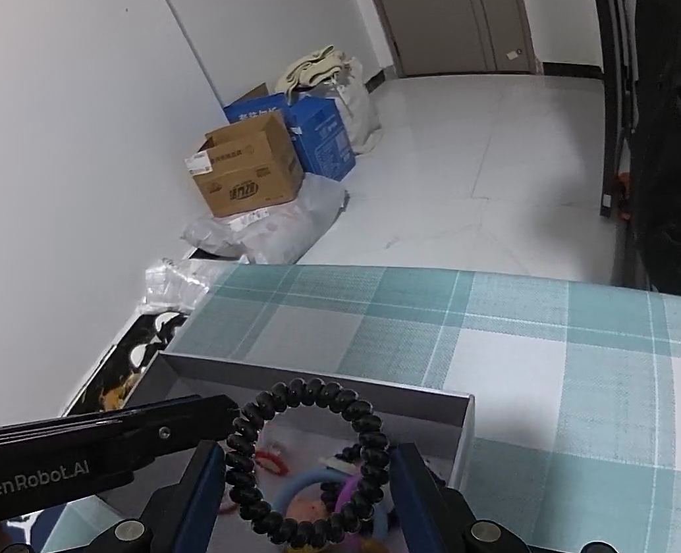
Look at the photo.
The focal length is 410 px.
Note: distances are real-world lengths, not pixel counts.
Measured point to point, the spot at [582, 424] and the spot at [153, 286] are 105 centimeters apart.
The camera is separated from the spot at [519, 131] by 138 centimeters.
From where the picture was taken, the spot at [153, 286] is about 101 centimeters away.
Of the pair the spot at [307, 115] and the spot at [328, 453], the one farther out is the spot at [307, 115].
